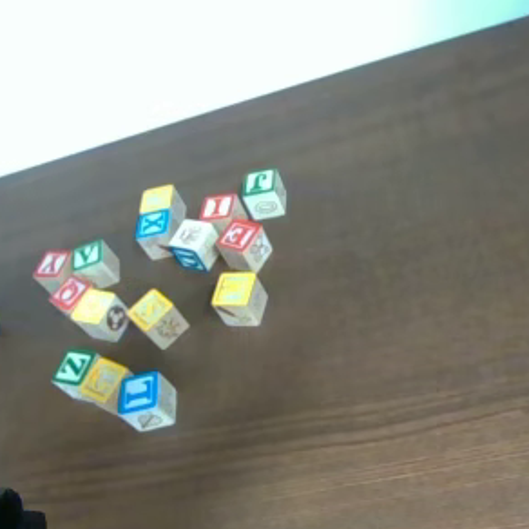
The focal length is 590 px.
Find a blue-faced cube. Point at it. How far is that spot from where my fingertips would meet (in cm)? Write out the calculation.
Where the fingertips would meet: at (314, 527), depth ≈ 9.5 cm
Blue-faced cube: at (145, 388), depth ≈ 42.2 cm
Forward = object depth − fingertip depth = 42.2 − 9.5 = 32.7 cm
Right of the fingertips ≈ -12.2 cm
Down from the fingertips ≈ 2.0 cm
Total distance = √(forward² + right² + down²) = √(32.7² + (-12.2)² + 2.0²) = 35.0 cm
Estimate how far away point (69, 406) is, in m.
0.47
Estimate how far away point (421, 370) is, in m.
0.41
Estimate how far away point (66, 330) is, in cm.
52.1
